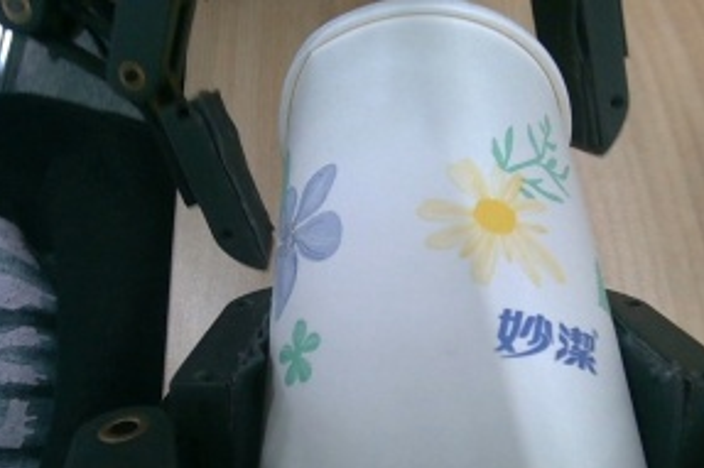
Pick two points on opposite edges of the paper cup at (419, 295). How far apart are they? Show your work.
True size ≈ 4.6 cm
Edges: (275, 295), (604, 295)
Size in the image = 604 - 275 = 329 px
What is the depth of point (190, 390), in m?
0.064
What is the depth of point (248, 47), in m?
0.231
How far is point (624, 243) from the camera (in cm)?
18.7
